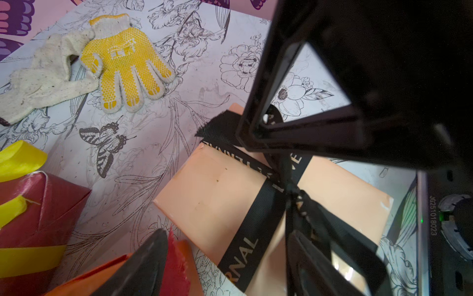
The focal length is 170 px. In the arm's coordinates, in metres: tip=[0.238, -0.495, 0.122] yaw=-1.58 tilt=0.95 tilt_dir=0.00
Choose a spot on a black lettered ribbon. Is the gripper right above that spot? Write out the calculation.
Black lettered ribbon: at (245, 230)
Spot straight below the gripper: (229, 238)
Gap right in the image ≈ 0.014 m
Gap up in the image ≈ 0.005 m
Image right, in the arm's axes = (cos(yaw), sin(yaw)) = (cos(-1.58), sin(-1.58)) = (-0.009, -1.000)
Image up, in the arm's axes = (-sin(yaw), cos(yaw)) = (1.000, -0.009)
Move = gap right × image right + gap up × image up = 0.014 × (-0.009, -1.000) + 0.005 × (1.000, -0.009) = (0.005, -0.014) m
New position = tip + move = (0.238, -0.495) + (0.005, -0.014) = (0.243, -0.509) m
Length of the move = √(0.005² + (-0.014)²) = 0.015 m
Lined up (within 0.02 m)? 0.015 < 0.02, so yes
